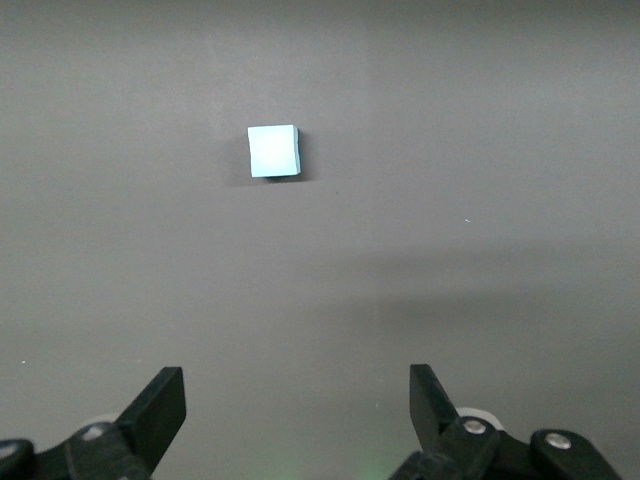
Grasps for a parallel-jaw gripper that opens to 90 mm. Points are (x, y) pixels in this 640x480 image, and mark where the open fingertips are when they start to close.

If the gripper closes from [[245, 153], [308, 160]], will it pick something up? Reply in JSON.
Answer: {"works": true}

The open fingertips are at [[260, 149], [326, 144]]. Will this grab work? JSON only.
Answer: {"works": false, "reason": "finger_hits_object"}

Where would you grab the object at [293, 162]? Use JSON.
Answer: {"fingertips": [[246, 153], [306, 151]]}

